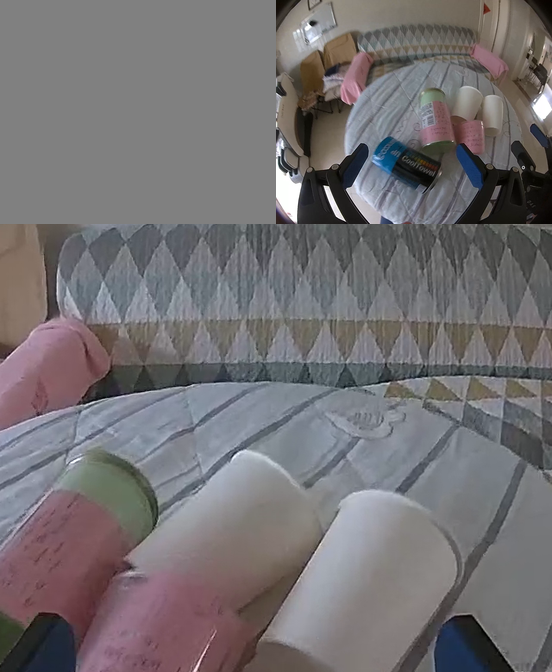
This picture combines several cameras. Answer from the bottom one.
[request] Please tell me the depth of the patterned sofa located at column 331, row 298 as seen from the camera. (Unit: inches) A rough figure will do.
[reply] around 52 in
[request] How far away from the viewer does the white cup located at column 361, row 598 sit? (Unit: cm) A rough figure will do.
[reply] around 21 cm
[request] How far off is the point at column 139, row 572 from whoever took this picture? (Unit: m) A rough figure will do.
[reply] around 0.22 m
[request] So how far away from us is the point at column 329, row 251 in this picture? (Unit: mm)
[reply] around 1315 mm
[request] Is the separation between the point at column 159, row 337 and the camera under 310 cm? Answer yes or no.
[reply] yes
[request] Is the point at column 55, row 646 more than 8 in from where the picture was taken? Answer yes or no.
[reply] no
